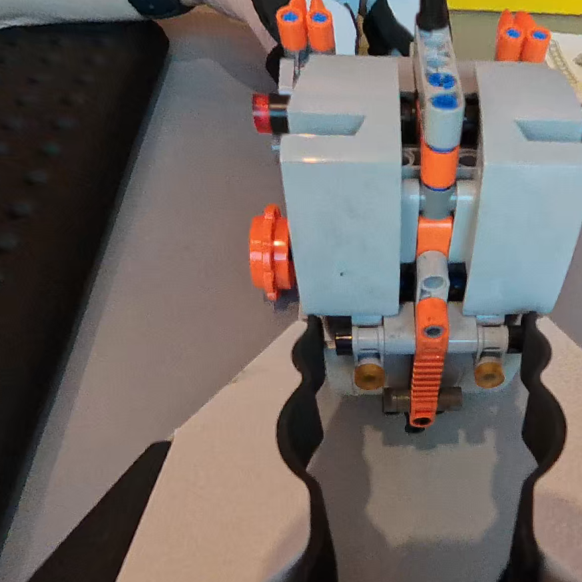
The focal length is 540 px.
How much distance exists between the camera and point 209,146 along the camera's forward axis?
13.39 inches

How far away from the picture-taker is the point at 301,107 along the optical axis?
0.117 m

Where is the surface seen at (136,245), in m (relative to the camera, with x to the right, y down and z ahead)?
(-0.067, -0.018, 0.289)

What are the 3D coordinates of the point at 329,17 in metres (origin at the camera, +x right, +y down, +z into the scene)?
(0.013, -0.067, 0.147)

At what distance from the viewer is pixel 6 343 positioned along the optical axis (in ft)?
0.753

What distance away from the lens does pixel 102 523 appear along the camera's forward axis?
0.082 metres

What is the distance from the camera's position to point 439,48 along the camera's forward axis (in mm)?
119

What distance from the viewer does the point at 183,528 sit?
78 mm

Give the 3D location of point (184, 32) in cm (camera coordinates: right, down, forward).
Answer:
(-6.2, -17.3, 43.3)

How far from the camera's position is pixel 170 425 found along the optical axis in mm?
218

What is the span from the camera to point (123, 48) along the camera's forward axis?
37.7 cm

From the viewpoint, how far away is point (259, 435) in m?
0.094
